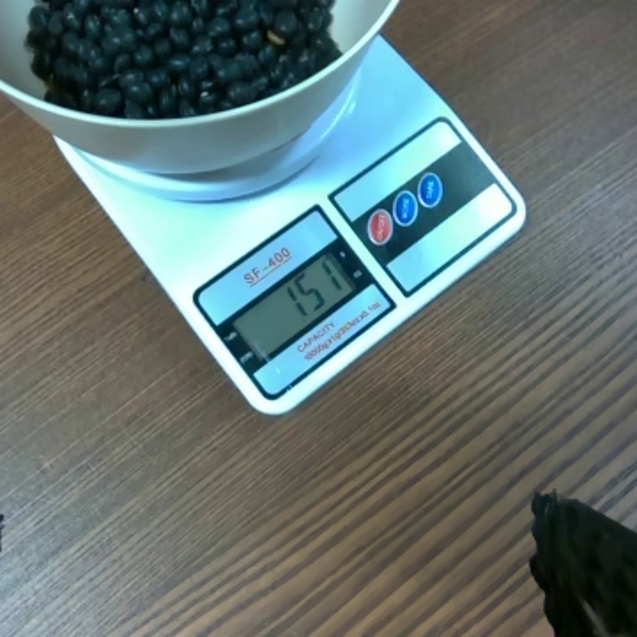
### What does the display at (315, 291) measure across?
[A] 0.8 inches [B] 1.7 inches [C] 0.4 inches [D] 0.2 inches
[A]

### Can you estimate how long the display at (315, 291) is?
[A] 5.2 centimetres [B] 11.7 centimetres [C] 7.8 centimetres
[A]

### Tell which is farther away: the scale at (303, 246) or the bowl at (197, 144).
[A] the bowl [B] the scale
[B]

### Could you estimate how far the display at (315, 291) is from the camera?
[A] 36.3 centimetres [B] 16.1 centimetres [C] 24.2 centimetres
[C]

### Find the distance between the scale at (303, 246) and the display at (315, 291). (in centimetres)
2.0 centimetres.

